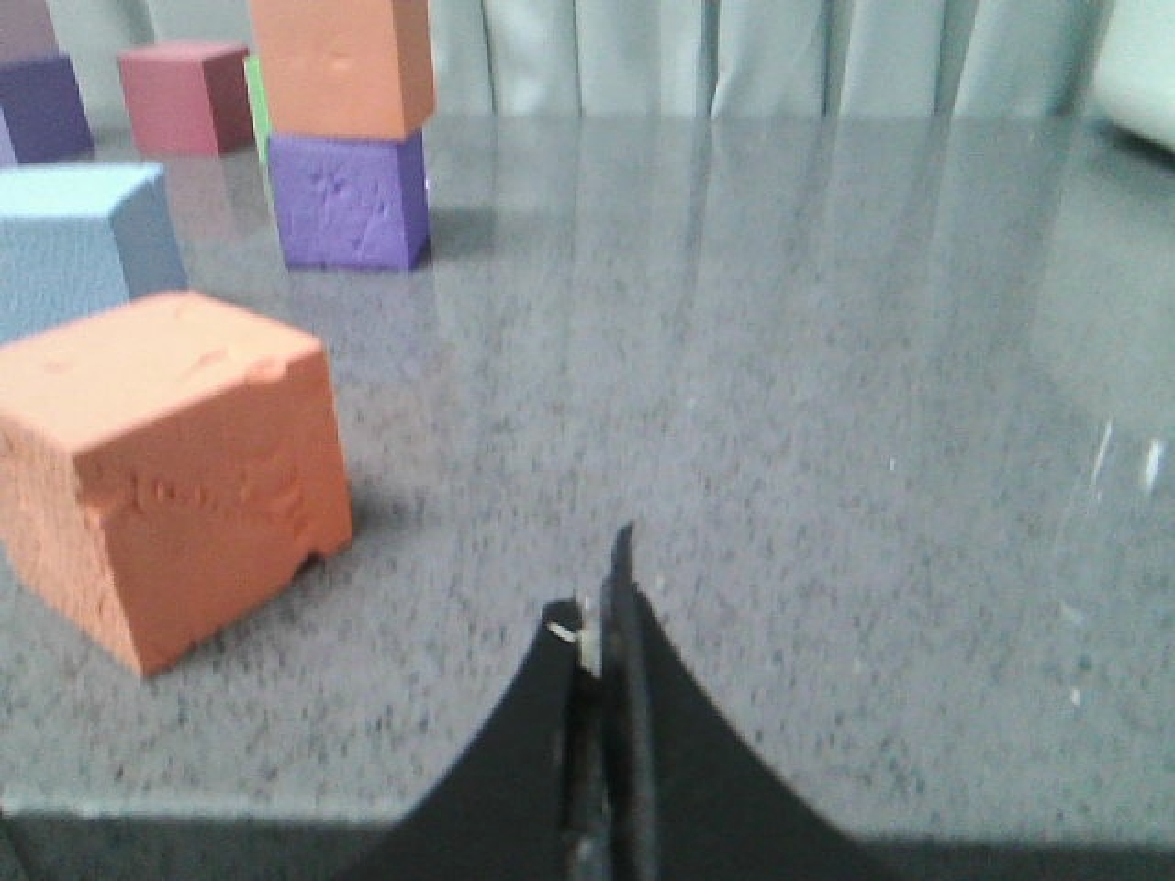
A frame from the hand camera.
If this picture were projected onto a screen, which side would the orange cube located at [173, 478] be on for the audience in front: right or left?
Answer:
left
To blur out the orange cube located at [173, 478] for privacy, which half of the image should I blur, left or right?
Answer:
left
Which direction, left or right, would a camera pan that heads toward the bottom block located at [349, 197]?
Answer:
left
